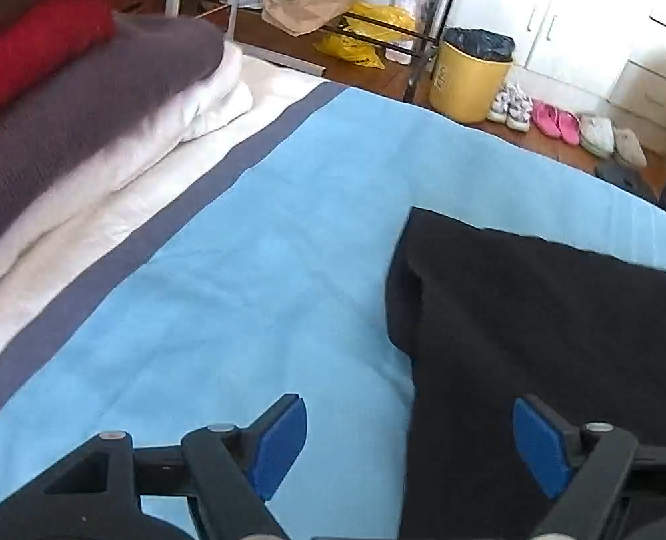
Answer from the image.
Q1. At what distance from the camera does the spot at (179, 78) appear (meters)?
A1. 0.38 meters

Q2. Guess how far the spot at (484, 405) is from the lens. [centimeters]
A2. 27 centimeters

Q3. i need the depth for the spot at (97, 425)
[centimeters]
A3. 24 centimeters

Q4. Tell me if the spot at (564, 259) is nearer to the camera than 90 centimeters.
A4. yes

